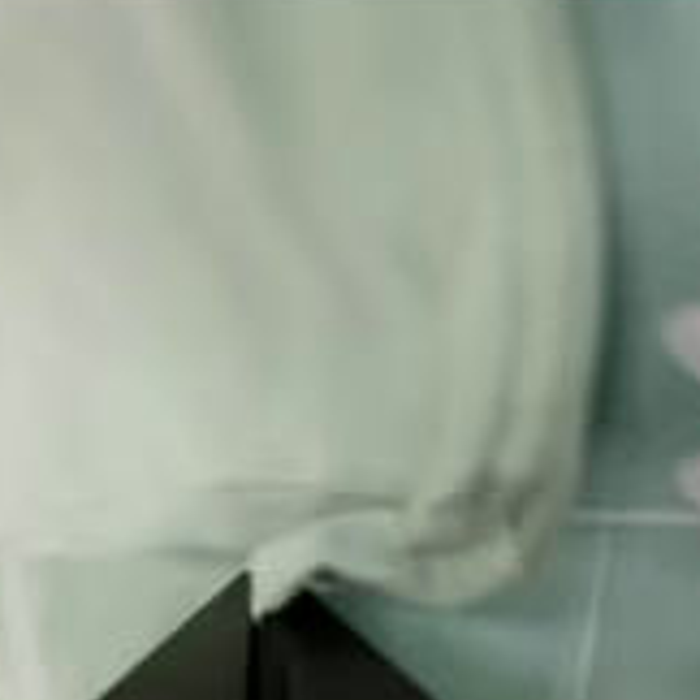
depth to point <408, 684> (cm): 14.0
nearer item, point <270, 658> vs point <166, 663>: point <166, 663>
point <205, 641> z-depth (cm): 15.3
d(point <270, 658>, point <235, 650>) (cm): 2.7
point <235, 650> depth (from camera) (cm): 15.0
camera range to point <205, 615> (cm): 16.5
true distance point <205, 641> to point <205, 615> (cm): 1.2
